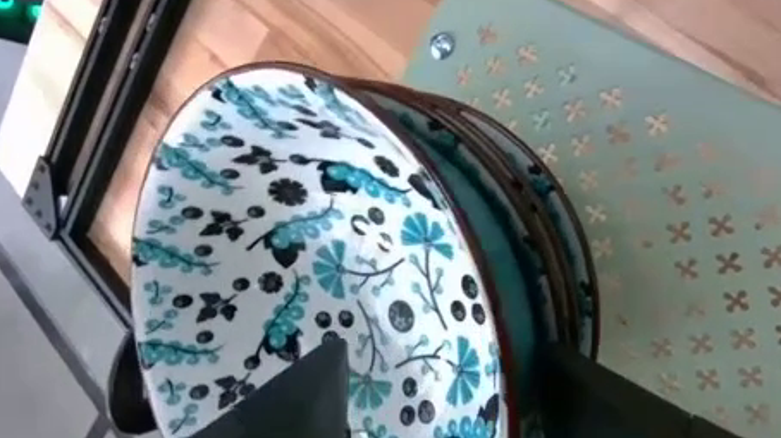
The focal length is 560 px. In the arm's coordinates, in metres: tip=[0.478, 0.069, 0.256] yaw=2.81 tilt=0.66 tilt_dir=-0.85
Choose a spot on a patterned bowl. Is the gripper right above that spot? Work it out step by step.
Patterned bowl: at (301, 249)
Going straight down, the gripper lands at: (592, 323)
Offset right in the image: about -0.068 m
Offset up in the image: about 0.025 m
Image right, in the arm's axes = (cos(yaw), sin(yaw)) = (cos(2.81), sin(2.81)) = (-0.946, 0.326)
Image up, in the arm's axes = (-sin(yaw), cos(yaw)) = (-0.326, -0.946)
Move = offset right * image right + offset up * image up = -0.068 * (-0.946, 0.326) + 0.025 * (-0.326, -0.946) = (0.056, -0.046) m
Goal = tip + move = (0.478, 0.069) + (0.056, -0.046) = (0.534, 0.023) m
Length of the move = sqrt(0.056^2 + (-0.046)^2) = 0.072 m
Lined up (within 0.02 m)? 0.072 >= 0.02, so no
